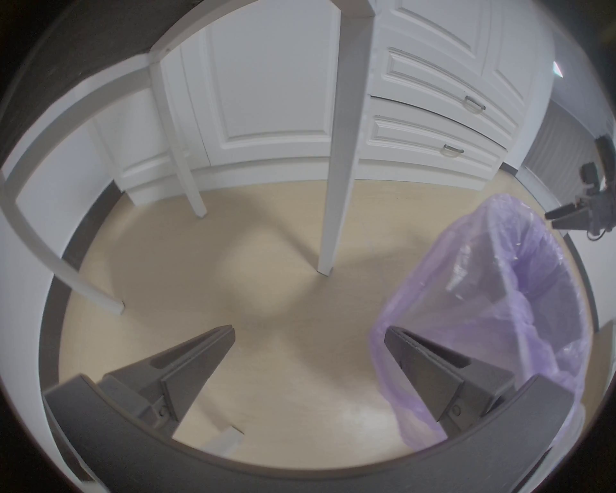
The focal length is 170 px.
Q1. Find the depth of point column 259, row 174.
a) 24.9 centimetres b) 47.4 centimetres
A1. b

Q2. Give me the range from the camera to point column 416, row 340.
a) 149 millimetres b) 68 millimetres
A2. b

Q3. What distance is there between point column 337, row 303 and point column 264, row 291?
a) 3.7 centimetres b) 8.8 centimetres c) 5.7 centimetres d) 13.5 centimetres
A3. d

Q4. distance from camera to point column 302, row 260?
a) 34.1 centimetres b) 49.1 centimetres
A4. a

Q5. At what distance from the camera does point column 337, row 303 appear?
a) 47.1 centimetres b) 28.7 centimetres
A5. b

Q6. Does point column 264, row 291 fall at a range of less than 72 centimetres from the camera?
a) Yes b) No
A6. a

